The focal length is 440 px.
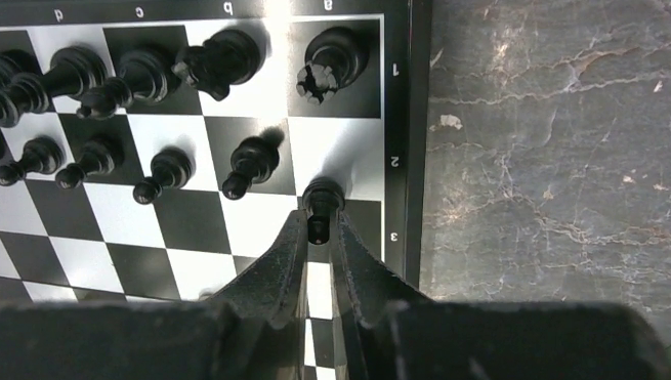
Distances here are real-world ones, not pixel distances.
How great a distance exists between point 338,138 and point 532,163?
7.0 cm

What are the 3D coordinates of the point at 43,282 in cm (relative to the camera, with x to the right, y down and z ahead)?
(-15.1, 4.8, 22.6)

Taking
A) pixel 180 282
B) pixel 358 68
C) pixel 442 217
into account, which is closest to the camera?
pixel 358 68

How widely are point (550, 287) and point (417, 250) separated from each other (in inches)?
2.40

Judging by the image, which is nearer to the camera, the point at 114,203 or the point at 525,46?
the point at 525,46

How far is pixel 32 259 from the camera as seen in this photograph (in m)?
0.218

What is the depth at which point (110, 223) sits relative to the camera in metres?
0.193

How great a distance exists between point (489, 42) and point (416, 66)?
28mm

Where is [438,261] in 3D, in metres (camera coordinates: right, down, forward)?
(0.044, 0.030, 0.189)

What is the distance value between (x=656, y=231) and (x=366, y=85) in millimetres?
119

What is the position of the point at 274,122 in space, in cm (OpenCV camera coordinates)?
(-2.1, -2.3, 15.1)

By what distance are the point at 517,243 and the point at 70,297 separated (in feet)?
0.717

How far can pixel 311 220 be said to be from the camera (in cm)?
14.5

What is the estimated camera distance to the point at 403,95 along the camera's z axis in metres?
0.137

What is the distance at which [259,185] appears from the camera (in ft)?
0.544

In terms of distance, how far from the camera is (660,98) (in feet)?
0.454

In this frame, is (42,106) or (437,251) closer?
(42,106)

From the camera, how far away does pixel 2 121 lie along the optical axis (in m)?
0.124

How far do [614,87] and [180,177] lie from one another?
5.96 inches

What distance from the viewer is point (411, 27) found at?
12.5cm

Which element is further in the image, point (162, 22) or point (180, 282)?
point (180, 282)

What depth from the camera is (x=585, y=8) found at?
5.09 inches

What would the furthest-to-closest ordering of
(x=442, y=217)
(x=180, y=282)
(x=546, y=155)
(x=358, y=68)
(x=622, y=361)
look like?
(x=180, y=282) > (x=442, y=217) > (x=546, y=155) > (x=358, y=68) > (x=622, y=361)
